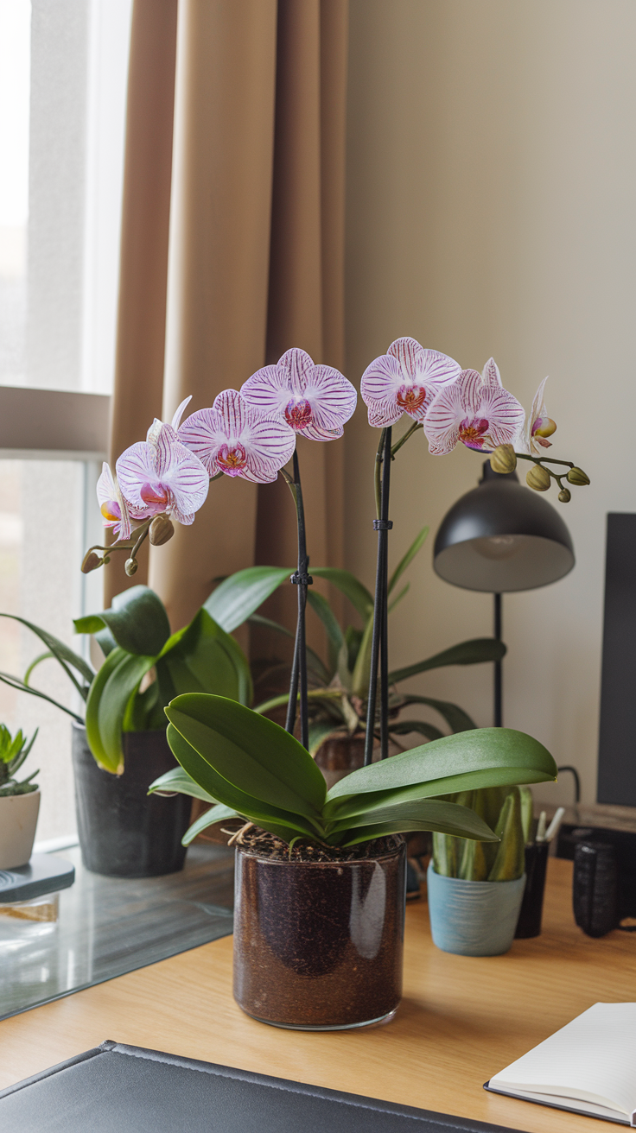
Q1. What's the depth to the open notebook? (Unit: m)
A1. Looking through the camera, the open notebook is about 1.13 m away.

Q2. From this vantage point, how far off is the lamp stand? (Unit: m)
A2. The estimated depth of the lamp stand from the camera is 1.74 m.

Q3. how far away is the open notebook at (581, 1066) from the lamp stand at (498, 665)
(Unit: m)
A3. The open notebook at (581, 1066) lies at a distance from the lamp stand at (498, 665) of about 0.66 m.

Q4. What's the depth of the surface at (547, 0) in this frame? (Unit: m)
A4. By my estimate, the surface at (547, 0) is 1.75 m from the camera.

Q5. Can you tell if the surface at (615, 15) is closer to the camera than the surface at (343, 859)? True or false?
A5. False.

Q6. How distant is the surface at (76, 129) from the surface at (343, 859)? (Unit: m)
A6. The distance from the surface at (343, 859) to the surface at (76, 129) is 0.95 m.

Q7. Calculate the distance from the surface at (547, 0) to the surface at (615, 15). (Unit: m)
A7. distance from the surface at (547, 0) to the surface at (615, 15) is roughly 0.09 m

